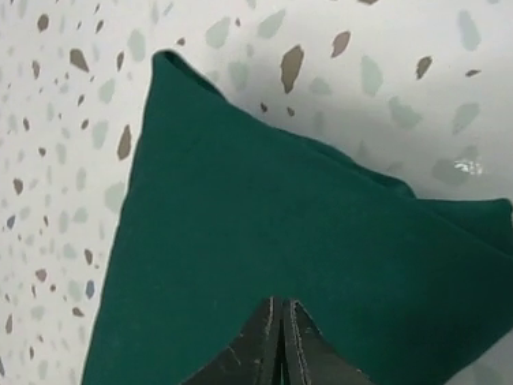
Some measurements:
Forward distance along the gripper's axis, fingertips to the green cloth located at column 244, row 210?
7.6 cm
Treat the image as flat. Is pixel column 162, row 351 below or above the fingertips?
below
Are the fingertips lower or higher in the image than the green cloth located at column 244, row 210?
lower
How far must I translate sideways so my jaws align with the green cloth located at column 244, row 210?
1.6 cm left
